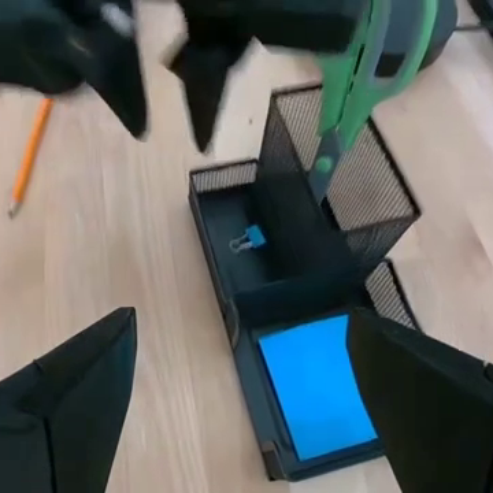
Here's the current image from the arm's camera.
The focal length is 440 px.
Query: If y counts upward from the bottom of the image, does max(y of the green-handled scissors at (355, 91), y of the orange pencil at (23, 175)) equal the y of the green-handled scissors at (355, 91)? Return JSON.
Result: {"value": "yes"}
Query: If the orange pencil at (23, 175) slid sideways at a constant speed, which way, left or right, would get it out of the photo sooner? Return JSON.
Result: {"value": "left"}
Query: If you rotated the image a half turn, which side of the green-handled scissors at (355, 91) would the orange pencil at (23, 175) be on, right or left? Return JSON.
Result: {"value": "right"}
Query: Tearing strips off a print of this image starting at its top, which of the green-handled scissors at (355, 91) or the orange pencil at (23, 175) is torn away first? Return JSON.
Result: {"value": "the green-handled scissors"}
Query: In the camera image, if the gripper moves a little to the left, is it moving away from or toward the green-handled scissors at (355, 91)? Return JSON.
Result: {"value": "away from"}
